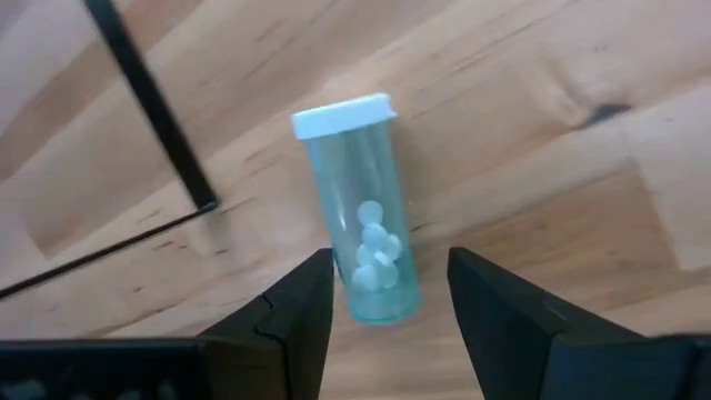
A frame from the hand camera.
- the white cap max extent: 27 millimeters
- the white cap depth (from camera): 95 millimeters
